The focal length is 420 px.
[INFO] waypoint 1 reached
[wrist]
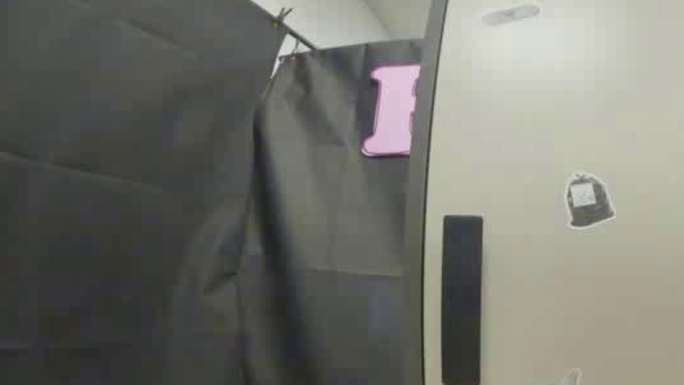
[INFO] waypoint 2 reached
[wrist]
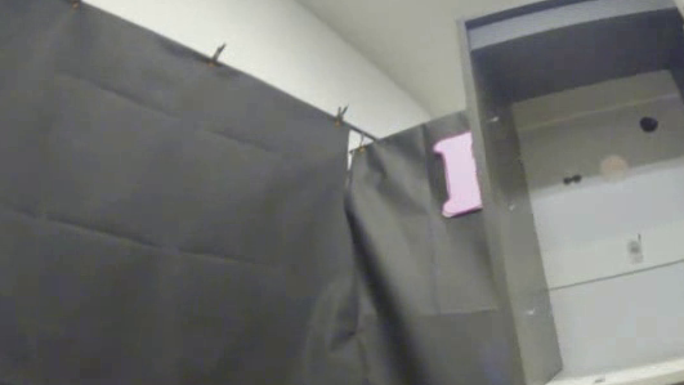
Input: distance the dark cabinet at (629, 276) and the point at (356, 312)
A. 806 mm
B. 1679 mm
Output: A
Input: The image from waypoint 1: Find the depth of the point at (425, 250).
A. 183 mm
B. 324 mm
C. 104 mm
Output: B
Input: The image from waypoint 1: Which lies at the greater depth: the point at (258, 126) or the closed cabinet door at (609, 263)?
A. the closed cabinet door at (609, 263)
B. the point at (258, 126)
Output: B
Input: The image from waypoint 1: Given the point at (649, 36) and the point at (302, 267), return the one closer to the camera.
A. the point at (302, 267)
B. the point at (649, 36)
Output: B
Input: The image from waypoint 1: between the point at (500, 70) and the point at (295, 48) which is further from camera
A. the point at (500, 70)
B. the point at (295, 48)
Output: B
